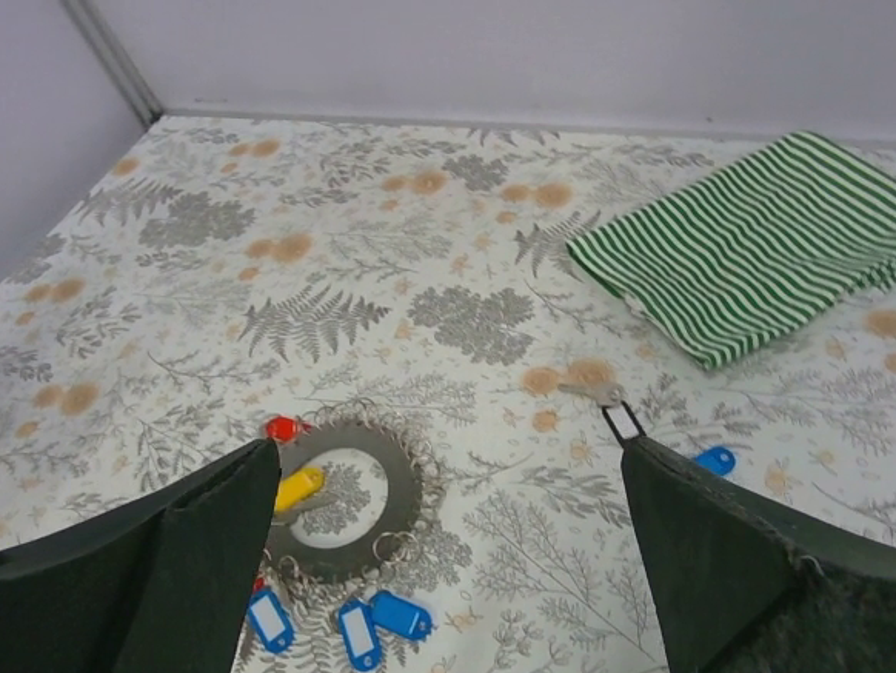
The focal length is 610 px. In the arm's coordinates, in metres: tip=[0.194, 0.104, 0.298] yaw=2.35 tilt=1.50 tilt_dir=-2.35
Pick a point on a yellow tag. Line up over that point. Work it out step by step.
Yellow tag: pixel (304, 484)
Spot straight below the gripper: (544, 669)
Offset right in the image ≈ -0.178 m
Offset up in the image ≈ 0.138 m
Image right, in the arm's axes = (cos(yaw), sin(yaw)) = (cos(2.35), sin(2.35)) = (-0.703, 0.711)
Image up, in the arm's axes = (-sin(yaw), cos(yaw)) = (-0.711, -0.703)
Move = offset right * image right + offset up * image up = -0.178 * (-0.703, 0.711) + 0.138 * (-0.711, -0.703) = (0.027, -0.224) m
Target = tip + move = (0.194, 0.104) + (0.027, -0.224) = (0.221, -0.120) m
Distance to move = sqrt(0.027^2 + (-0.224)^2) = 0.226 m
Lined up to begin with (within 0.02 m)? 0.226 >= 0.02, so no
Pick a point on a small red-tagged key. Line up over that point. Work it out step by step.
Small red-tagged key: pixel (284, 430)
Spot straight below the gripper: (544, 669)
Offset right in the image ≈ -0.206 m
Offset up in the image ≈ 0.192 m
Image right, in the arm's axes = (cos(yaw), sin(yaw)) = (cos(2.35), sin(2.35)) = (-0.703, 0.711)
Image up, in the arm's axes = (-sin(yaw), cos(yaw)) = (-0.711, -0.703)
Move = offset right * image right + offset up * image up = -0.206 * (-0.703, 0.711) + 0.192 * (-0.711, -0.703) = (0.008, -0.281) m
Target = tip + move = (0.194, 0.104) + (0.008, -0.281) = (0.202, -0.177) m
Distance to move = sqrt(0.008^2 + (-0.281)^2) = 0.281 m
Lined up to begin with (within 0.02 m)? 0.281 >= 0.02, so no
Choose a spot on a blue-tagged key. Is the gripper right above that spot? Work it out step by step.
Blue-tagged key: pixel (396, 615)
Spot straight below the gripper: (544, 669)
Offset right in the image ≈ -0.097 m
Offset up in the image ≈ 0.035 m
Image right, in the arm's axes = (cos(yaw), sin(yaw)) = (cos(2.35), sin(2.35)) = (-0.703, 0.711)
Image up, in the arm's axes = (-sin(yaw), cos(yaw)) = (-0.711, -0.703)
Move = offset right * image right + offset up * image up = -0.097 * (-0.703, 0.711) + 0.035 * (-0.711, -0.703) = (0.043, -0.094) m
Target = tip + move = (0.194, 0.104) + (0.043, -0.094) = (0.237, 0.010) m
Distance to move = sqrt(0.043^2 + (-0.094)^2) = 0.103 m
Lined up (within 0.02 m)? 0.103 >= 0.02, so no
